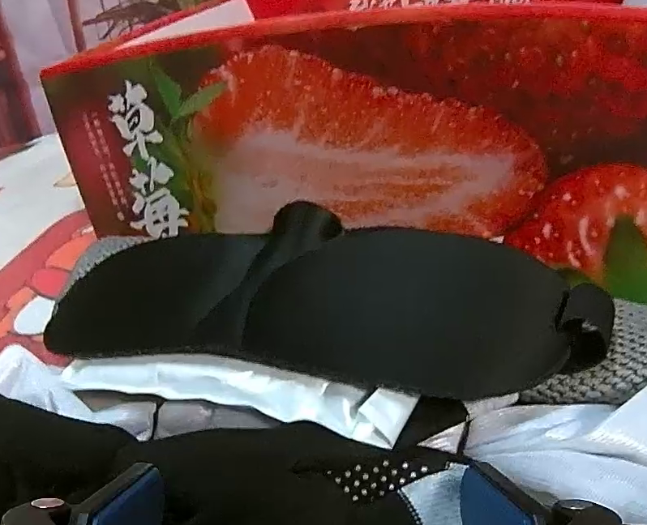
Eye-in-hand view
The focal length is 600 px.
lens-to-spot at pixel [227, 405] distance: 19.6 cm.
distance the spot at pixel [604, 111] to the spot at pixel [553, 44]: 3.0 cm.
the spot at pixel [567, 362] depth from viewpoint: 17.7 cm.
estimated depth of the spot at pixel [553, 44]: 19.2 cm.
the spot at pixel [53, 226] depth value: 44.2 cm.
camera depth of the spot at pixel [302, 492]: 13.6 cm.
distance from the spot at pixel [567, 362] to the spot at pixel [53, 226]: 39.5 cm.
